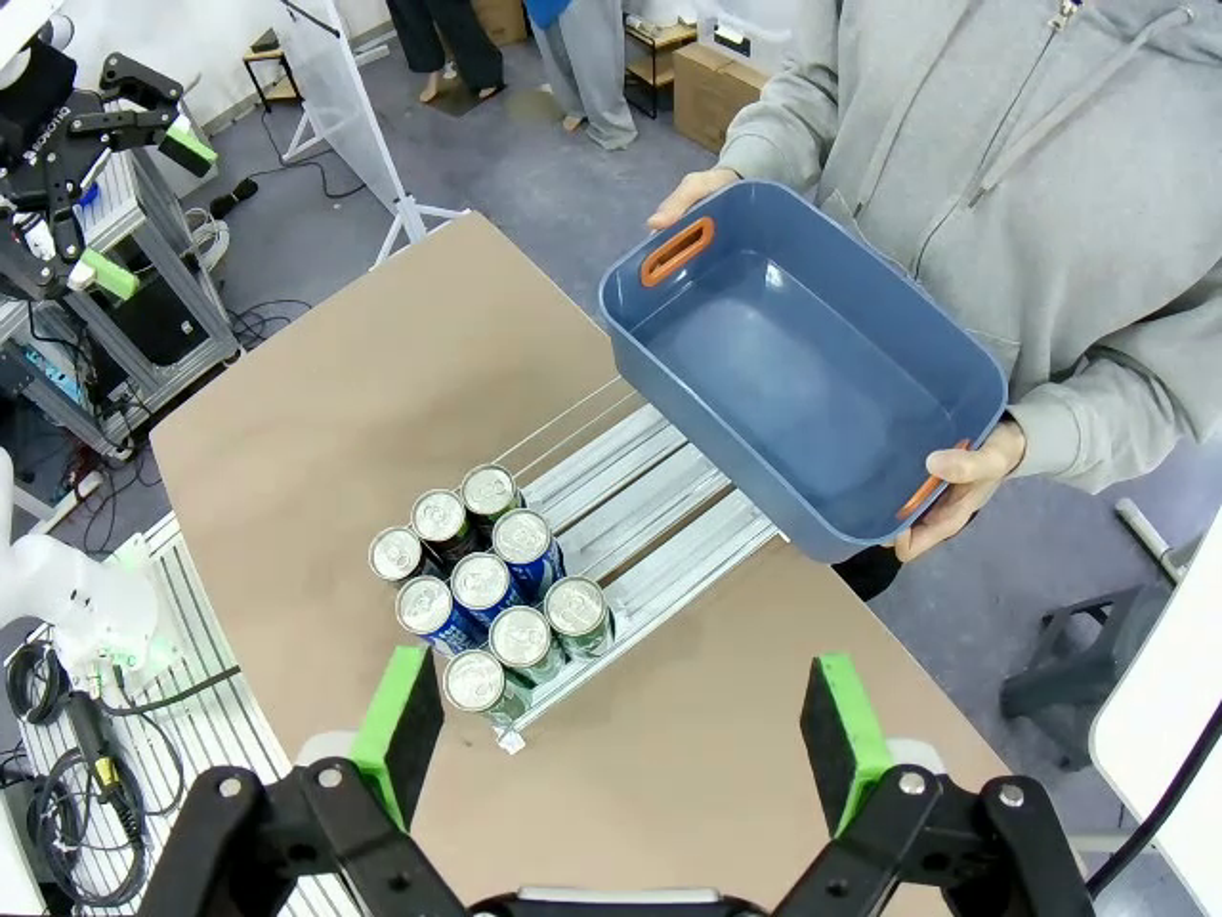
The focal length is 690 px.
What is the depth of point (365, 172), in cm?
208.2
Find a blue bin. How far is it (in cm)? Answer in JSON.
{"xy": [808, 367], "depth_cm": 57.4}
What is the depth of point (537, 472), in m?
0.78
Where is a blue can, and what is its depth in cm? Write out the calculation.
Position in the image: (524, 543)
Edge pixels: (508, 568), (552, 537)
Size in the image = √((552 − 508)² + (568 − 537)²) = 54 px
Real size ≈ 4.6 cm
Depth = focal length × real size ÷ size in the image = 690 × 4.6 ÷ 54 = 58.8 cm
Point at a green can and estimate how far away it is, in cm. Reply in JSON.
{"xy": [478, 686], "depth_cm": 54.0}
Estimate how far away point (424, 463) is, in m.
0.79
